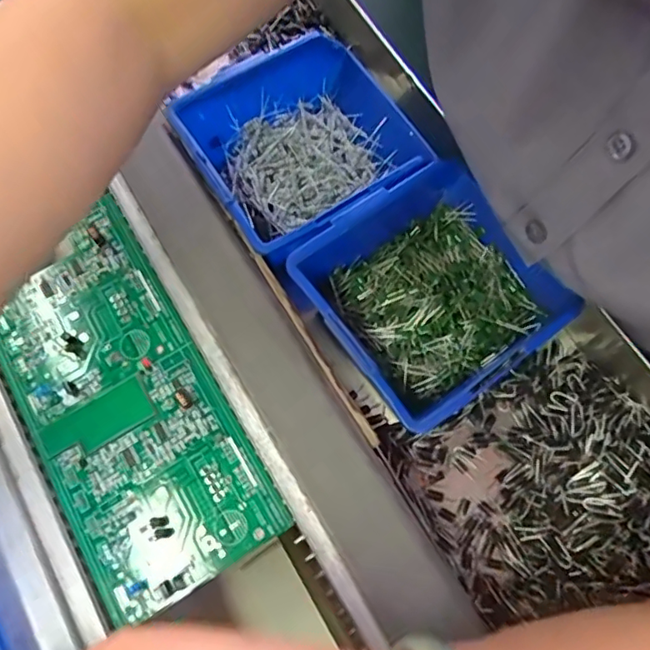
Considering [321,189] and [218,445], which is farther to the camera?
[321,189]

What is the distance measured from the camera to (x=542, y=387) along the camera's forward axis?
1.140 feet

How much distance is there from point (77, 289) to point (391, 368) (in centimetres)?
18.6

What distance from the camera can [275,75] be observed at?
36.9 cm

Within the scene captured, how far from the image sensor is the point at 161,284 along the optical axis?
0.326m

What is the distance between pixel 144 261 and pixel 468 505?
0.235 meters

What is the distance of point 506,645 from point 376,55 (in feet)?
1.261

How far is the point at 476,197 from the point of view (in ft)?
1.157

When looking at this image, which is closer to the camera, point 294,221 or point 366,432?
point 366,432

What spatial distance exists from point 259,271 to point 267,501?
12.3cm

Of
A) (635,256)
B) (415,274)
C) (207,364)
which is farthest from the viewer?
(415,274)

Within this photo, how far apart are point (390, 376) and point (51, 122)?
20.6 cm

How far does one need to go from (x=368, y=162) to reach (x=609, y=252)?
0.179 meters

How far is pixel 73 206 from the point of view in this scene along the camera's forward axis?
25.4 cm

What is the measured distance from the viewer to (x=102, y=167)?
261 millimetres

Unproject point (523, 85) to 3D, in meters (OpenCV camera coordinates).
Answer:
(0.082, -0.099, 0.234)

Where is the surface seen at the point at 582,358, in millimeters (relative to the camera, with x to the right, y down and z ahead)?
(161, 21, 355)

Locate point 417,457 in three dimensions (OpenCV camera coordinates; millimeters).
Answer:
(56, 80, 343)

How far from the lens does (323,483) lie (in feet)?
0.931

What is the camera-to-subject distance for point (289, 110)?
387 millimetres

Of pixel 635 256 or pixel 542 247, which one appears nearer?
pixel 635 256

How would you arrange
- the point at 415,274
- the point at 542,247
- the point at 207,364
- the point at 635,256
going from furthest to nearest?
the point at 415,274
the point at 207,364
the point at 542,247
the point at 635,256

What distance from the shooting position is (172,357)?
31.6cm
